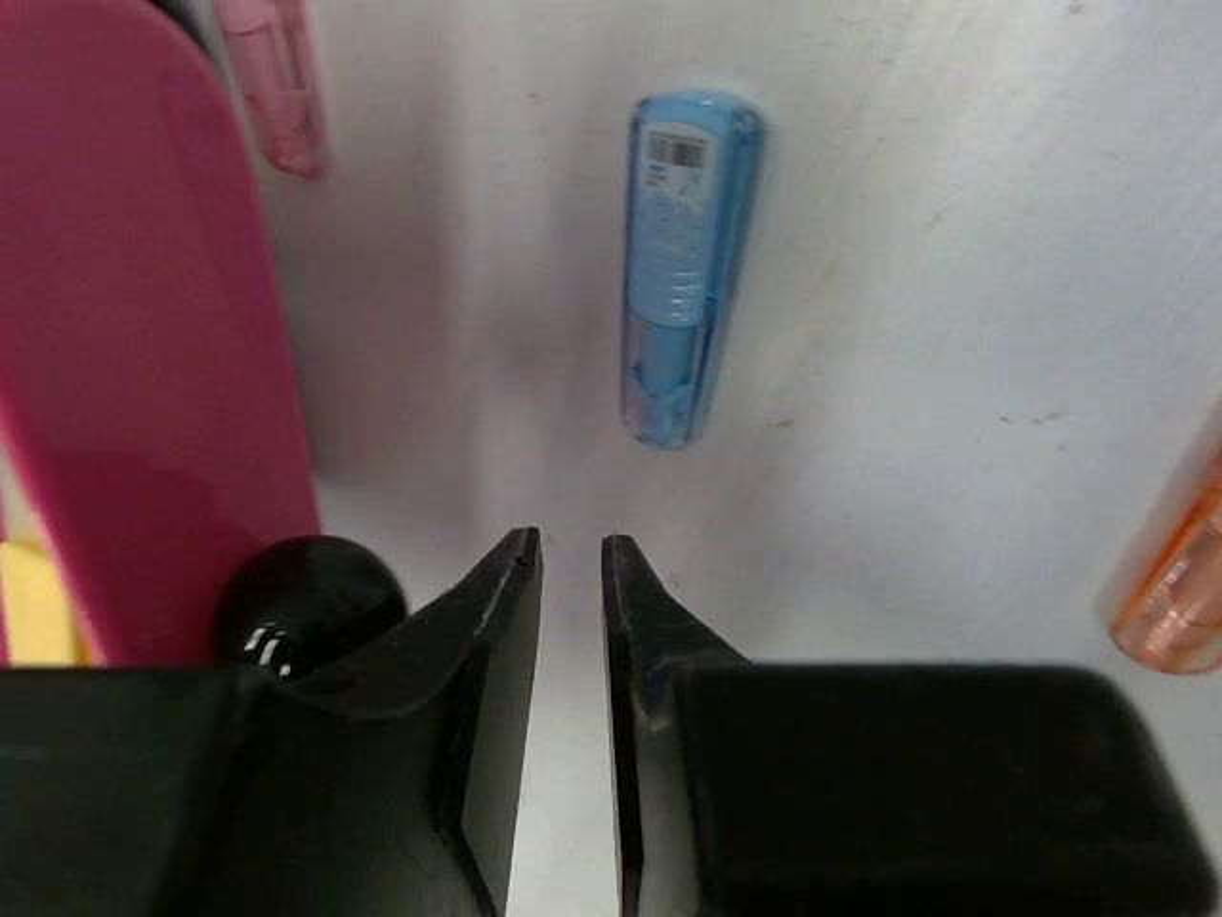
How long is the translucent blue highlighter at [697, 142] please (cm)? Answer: In real life, the translucent blue highlighter at [697, 142] is about 8 centimetres long.
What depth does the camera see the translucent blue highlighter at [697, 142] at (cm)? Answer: The distance from the camera to the translucent blue highlighter at [697, 142] comes out to 15 centimetres.
